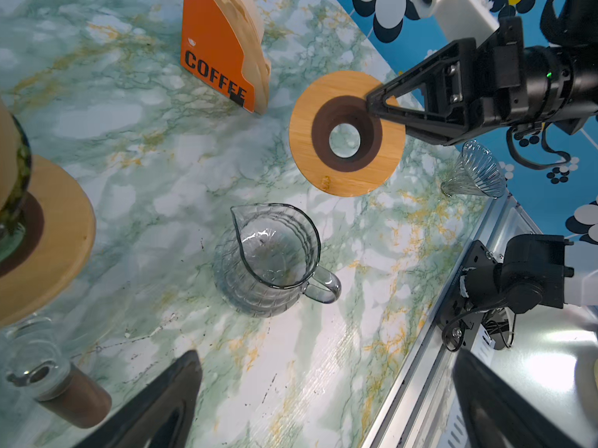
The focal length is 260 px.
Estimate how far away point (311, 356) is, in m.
0.304
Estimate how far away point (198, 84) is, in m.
0.366
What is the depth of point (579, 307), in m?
0.588
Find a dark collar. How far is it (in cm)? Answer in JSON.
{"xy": [323, 140], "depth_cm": 23.2}
